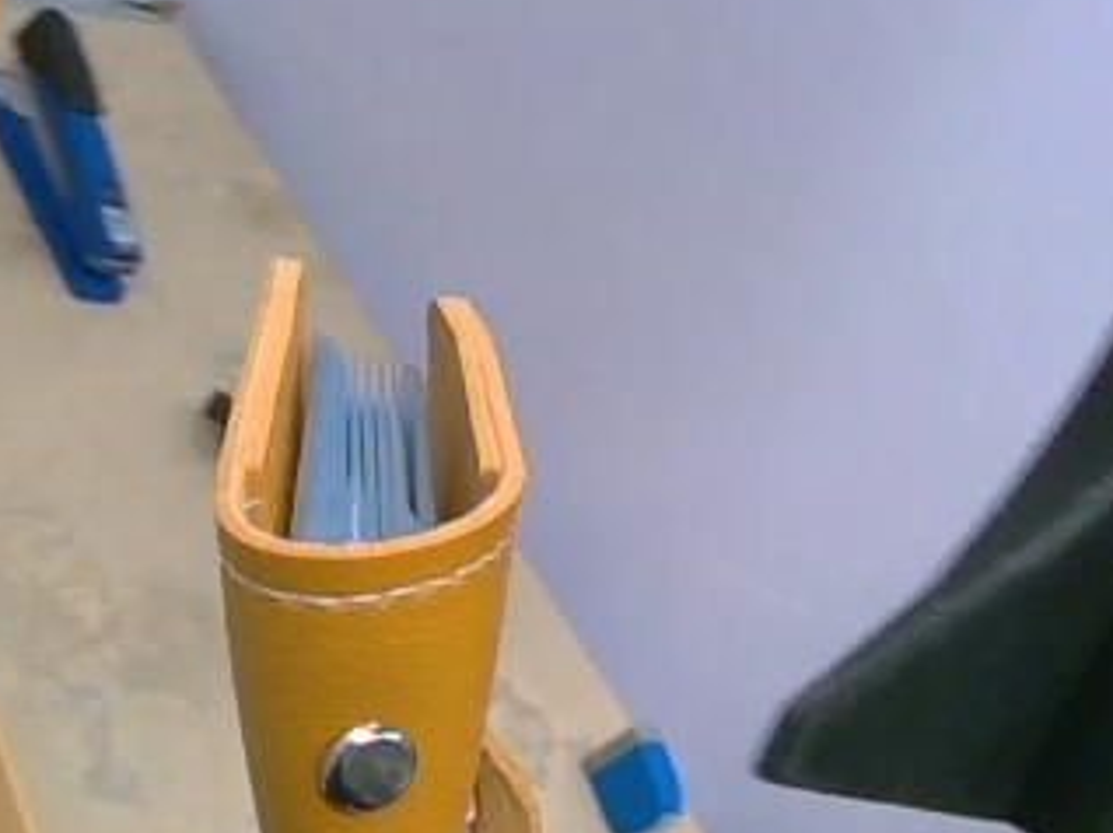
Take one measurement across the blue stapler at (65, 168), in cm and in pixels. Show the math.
Actual span ≈ 14.6 cm
Edges: (15, 36), (115, 298)
Apparent span = √((115 − 15)² + (298 − 36)²) = 280 px
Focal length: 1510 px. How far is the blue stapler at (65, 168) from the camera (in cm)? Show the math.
Depth = focal length × actual span / apparent span = 1510 × 14.6 / 280 = 78.7 cm
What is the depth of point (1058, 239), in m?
0.717
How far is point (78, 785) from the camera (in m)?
0.601
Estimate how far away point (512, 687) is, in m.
0.822
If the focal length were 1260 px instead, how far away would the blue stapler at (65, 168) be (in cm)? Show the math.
Depth = focal length × actual span / apparent span = 1260 × 14.6 / 280 = 65.7 cm
